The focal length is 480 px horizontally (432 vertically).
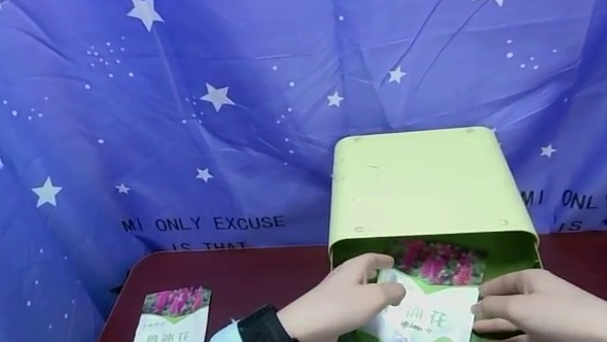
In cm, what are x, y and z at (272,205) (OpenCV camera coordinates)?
(-4.7, 5.9, 73.4)

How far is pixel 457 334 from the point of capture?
440 mm

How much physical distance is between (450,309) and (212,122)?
1.315 ft

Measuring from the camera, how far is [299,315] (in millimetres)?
347

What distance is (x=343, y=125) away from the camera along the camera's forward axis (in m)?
0.642

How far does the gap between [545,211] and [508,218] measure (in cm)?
30.2

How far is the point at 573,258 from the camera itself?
77.2 centimetres

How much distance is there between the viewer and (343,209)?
1.669ft

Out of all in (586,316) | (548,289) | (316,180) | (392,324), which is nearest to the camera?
(586,316)

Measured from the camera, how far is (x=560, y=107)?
62.9cm

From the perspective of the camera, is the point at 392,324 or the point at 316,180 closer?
the point at 392,324

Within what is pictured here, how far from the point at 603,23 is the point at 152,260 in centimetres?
71.4

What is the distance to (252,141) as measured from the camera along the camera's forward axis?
665 millimetres

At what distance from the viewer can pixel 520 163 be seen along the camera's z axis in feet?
2.261

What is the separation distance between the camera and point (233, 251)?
812 mm

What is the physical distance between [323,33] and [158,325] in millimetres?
489

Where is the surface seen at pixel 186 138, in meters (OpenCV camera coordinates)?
(-0.164, -0.050, 0.689)

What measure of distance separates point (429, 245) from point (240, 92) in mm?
308

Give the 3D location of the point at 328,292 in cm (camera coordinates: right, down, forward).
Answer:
(1.9, 10.3, 36.2)

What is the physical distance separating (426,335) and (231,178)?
15.24 inches

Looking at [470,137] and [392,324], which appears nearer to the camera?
[392,324]

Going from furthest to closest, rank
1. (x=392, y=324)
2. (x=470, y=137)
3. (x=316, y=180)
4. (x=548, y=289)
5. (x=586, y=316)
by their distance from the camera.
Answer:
(x=316, y=180) > (x=470, y=137) > (x=392, y=324) > (x=548, y=289) > (x=586, y=316)
